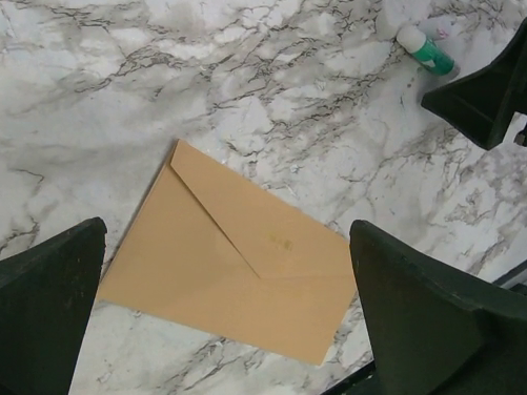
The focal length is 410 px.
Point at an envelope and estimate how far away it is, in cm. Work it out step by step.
Pixel: (219, 258)
Opposite edges: (206, 331), (277, 198)
Span in the image = √((277 - 206)² + (331 - 198)²) = 151 px
Physical span ≈ 11.0 cm
Distance = focal length · physical span / span in the image = 410 · 11.0 / 151 = 29.9 cm
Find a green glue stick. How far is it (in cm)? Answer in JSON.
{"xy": [411, 38], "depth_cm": 35.4}
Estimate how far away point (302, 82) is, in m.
0.312
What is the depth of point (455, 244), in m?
0.458
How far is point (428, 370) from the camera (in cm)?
8.7
